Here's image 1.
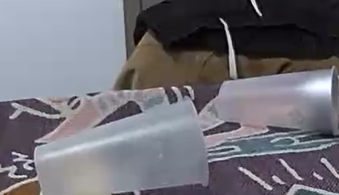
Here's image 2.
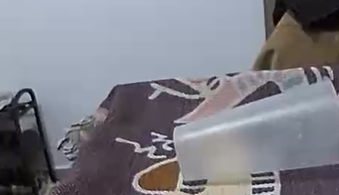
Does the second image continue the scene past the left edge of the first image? yes
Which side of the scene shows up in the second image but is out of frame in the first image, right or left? left
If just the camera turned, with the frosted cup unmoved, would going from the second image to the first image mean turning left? no
